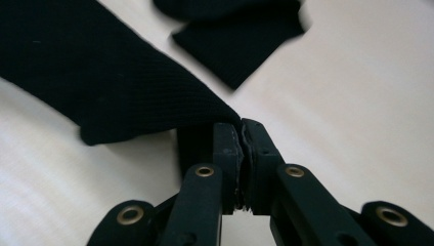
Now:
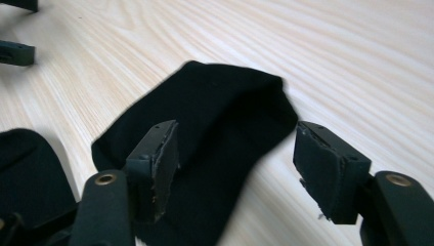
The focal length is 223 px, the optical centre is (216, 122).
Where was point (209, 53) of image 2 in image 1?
out of view
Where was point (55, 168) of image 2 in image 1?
out of view
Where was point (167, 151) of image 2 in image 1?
on the gripper
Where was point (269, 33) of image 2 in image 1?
out of view
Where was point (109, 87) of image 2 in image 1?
out of view
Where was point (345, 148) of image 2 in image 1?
on the gripper
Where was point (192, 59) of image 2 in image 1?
out of view
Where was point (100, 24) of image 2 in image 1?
out of view
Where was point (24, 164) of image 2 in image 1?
out of view
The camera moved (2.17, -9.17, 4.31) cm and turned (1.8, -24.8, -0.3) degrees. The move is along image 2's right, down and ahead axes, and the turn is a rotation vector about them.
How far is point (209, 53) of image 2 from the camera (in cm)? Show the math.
Match in image 1: out of view, so can't triangulate
Estimated depth ≈ 20.3 cm
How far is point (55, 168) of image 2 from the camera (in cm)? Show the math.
Match in image 1: out of view, so can't triangulate
Estimated depth ≈ 17.6 cm
